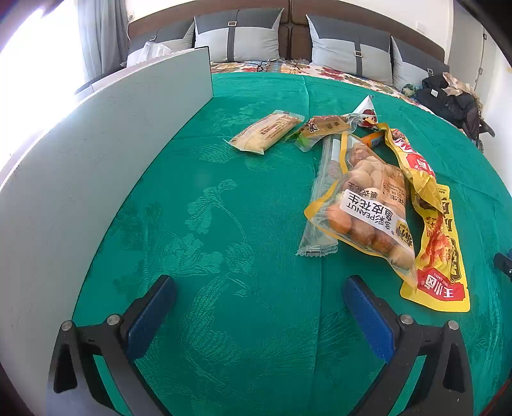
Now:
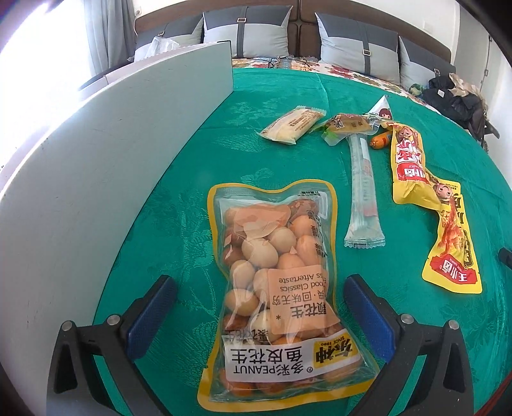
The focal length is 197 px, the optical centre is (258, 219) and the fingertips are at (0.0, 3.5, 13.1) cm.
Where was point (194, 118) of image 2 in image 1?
[164, 129]
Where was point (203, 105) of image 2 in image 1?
[175, 115]
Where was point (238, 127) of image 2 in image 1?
[210, 136]
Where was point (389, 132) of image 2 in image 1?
[372, 133]
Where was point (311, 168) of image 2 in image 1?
[277, 177]
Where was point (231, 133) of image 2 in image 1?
[202, 143]
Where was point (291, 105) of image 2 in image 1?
[268, 110]
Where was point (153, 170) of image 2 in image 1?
[123, 182]
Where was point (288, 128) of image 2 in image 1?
[258, 137]
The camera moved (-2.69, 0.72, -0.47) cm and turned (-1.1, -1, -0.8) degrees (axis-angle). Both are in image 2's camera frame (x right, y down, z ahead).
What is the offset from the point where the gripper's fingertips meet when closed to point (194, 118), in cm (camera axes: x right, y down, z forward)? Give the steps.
In image 1: (164, 129)
Lens distortion: too large to triangulate
Depth by eye ≈ 19.1 cm
Right of the camera ≈ -7.2 cm
Down from the camera ≈ -11.3 cm
Offset = (right, down, depth) - fingertips = (-7.2, -11.3, 19.1) - (0.0, 3.5, 13.1) = (-7.2, -14.8, 6.0) cm
Between the fingers? no
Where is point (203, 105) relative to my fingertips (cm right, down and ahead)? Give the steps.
In image 1: (175, 115)
Lens distortion: too large to triangulate
Depth by eye ≈ 20.1 cm
Right of the camera ≈ -6.6 cm
Down from the camera ≈ -13.7 cm
Offset = (right, down, depth) - fingertips = (-6.6, -13.7, 20.1) - (0.0, 3.5, 13.1) = (-6.6, -17.2, 7.0) cm
Between the fingers? no
